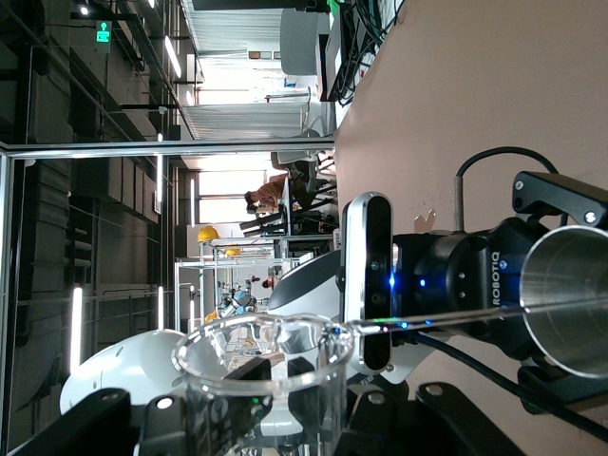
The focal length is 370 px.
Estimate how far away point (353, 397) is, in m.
0.115
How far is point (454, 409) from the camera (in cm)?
9.6
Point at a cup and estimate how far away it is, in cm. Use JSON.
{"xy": [235, 389], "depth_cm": 10.0}
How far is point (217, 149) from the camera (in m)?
1.346
